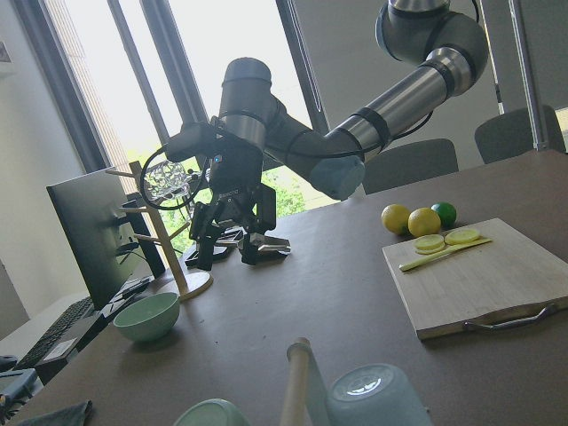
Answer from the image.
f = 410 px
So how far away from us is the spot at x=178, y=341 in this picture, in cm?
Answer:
That's 77.7cm.
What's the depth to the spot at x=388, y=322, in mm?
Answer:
Looks like 616mm.
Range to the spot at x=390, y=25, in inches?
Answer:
27.6in.
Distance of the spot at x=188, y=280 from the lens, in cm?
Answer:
106.8cm from the camera.
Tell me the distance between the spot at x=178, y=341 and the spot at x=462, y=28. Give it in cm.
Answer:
Around 72.7cm, point to point.
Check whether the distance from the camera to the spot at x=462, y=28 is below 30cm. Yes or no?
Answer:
No
